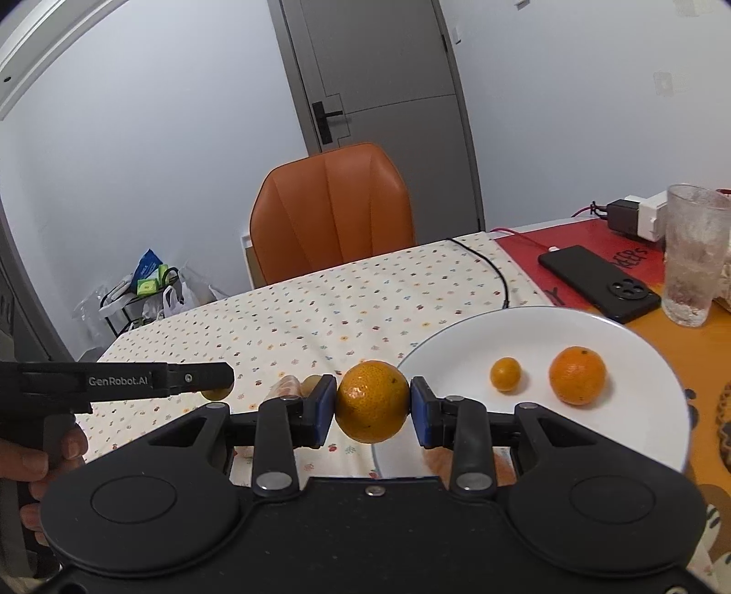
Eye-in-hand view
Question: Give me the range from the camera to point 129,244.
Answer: 178 cm

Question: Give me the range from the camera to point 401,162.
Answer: 175 cm

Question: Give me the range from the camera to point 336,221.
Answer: 100 cm

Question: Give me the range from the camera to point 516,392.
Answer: 23 cm

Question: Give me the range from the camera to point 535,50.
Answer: 79 cm

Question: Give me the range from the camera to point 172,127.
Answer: 150 cm

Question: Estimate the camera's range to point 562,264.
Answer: 37 cm

